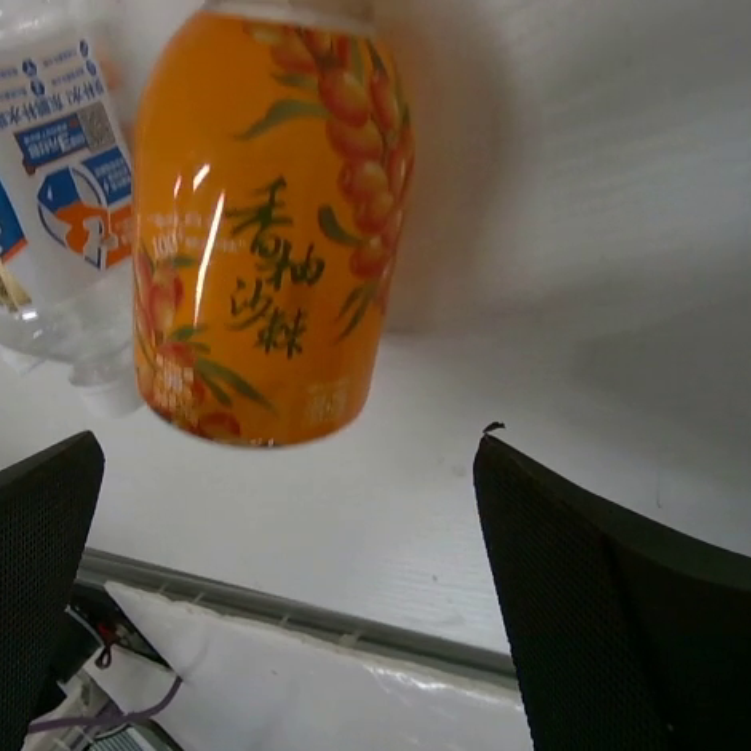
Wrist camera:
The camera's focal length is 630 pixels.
- how far ahead of the gripper tips is the orange bottle at [275, 128] along its axis
Report lengths in centimetres.
- 2.5cm in the pointing direction.
